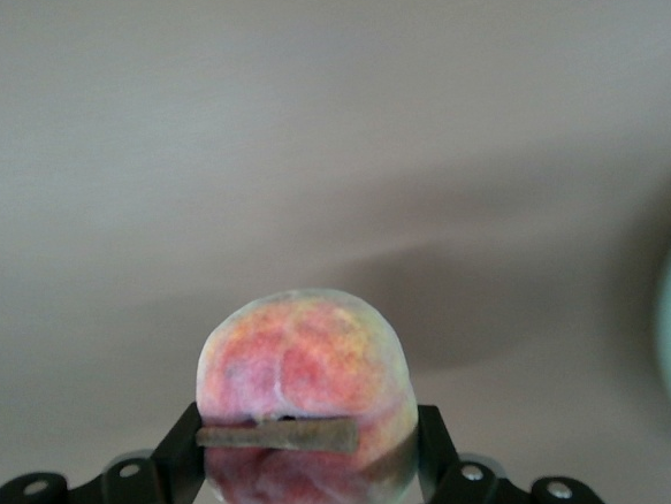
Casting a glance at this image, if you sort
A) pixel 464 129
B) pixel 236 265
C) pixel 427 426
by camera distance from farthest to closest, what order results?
1. pixel 236 265
2. pixel 464 129
3. pixel 427 426

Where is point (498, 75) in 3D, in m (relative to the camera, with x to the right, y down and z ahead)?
(0.089, -0.096, 0.240)

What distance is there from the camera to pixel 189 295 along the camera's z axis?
272 millimetres

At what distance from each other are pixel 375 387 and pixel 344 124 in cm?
16.5

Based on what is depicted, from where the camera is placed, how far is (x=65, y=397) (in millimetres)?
289

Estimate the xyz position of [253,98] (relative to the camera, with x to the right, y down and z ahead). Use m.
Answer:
(-0.045, -0.085, 0.249)

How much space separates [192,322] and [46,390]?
11.0 centimetres

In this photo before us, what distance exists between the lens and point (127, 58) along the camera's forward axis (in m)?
0.25

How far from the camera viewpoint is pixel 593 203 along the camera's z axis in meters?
0.25

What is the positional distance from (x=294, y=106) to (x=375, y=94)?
0.04 meters

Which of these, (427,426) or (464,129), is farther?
(464,129)

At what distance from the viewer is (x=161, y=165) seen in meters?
0.26

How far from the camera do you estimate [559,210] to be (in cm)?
25.2

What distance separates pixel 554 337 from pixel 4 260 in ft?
1.11

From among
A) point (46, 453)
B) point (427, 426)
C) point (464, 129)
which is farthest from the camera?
point (46, 453)

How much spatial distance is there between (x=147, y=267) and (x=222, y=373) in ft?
0.54

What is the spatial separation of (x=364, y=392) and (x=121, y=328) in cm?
21.0

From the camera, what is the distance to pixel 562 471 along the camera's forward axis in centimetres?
28.4

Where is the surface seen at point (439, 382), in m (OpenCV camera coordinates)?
(0.065, 0.082, 0.276)

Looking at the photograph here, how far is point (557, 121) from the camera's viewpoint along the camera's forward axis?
24.3 cm

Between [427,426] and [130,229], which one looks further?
[130,229]

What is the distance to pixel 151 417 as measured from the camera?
288 millimetres

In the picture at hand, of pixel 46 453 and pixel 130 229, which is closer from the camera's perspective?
pixel 130 229
